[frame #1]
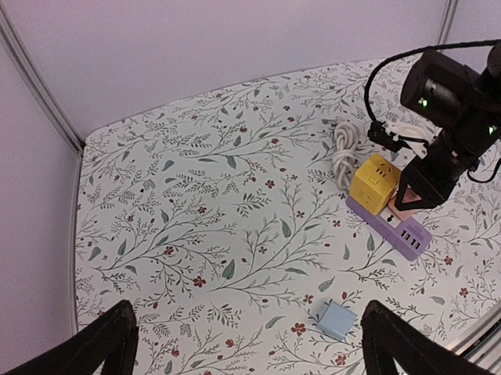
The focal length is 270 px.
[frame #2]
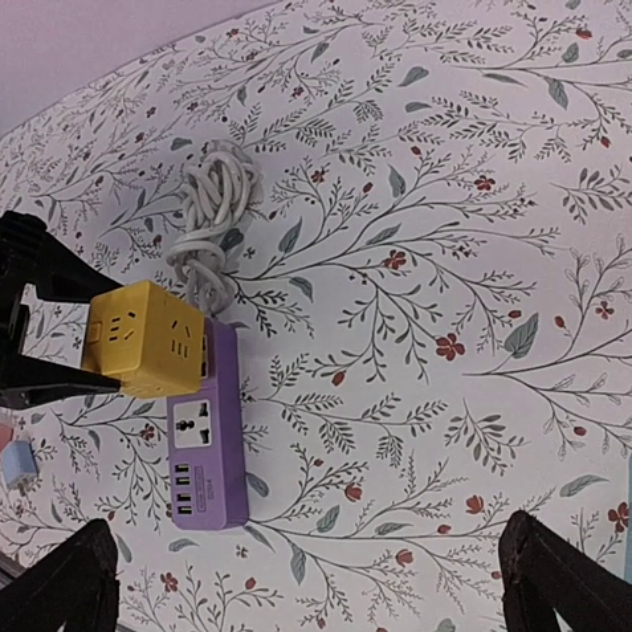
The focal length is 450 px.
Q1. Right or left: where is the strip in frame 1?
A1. right

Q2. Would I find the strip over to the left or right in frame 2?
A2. left

